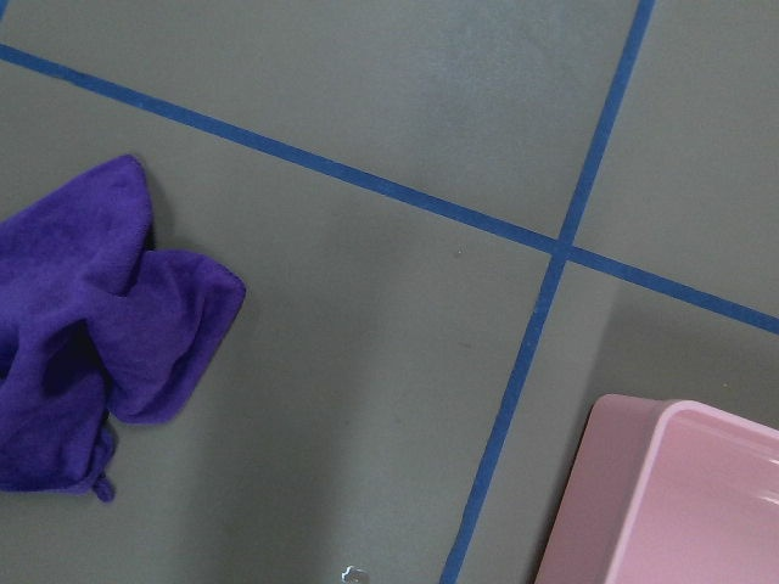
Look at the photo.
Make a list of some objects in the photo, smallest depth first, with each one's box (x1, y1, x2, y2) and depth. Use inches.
purple cloth: [0, 156, 245, 500], 11.0 in
pink plastic bin: [536, 395, 779, 584], 13.9 in

